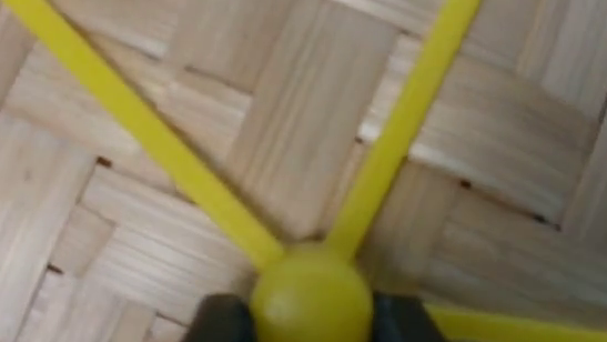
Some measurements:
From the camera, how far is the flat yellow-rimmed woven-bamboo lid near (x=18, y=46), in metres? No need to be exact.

0.13 metres

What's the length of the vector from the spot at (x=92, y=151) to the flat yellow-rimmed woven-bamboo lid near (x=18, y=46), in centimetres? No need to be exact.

2 centimetres

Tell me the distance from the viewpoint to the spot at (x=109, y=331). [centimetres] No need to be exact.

12 centimetres

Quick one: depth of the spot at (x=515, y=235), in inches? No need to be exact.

5 inches

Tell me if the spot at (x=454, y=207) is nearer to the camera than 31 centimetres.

yes

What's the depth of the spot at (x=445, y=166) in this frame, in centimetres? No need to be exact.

13 centimetres

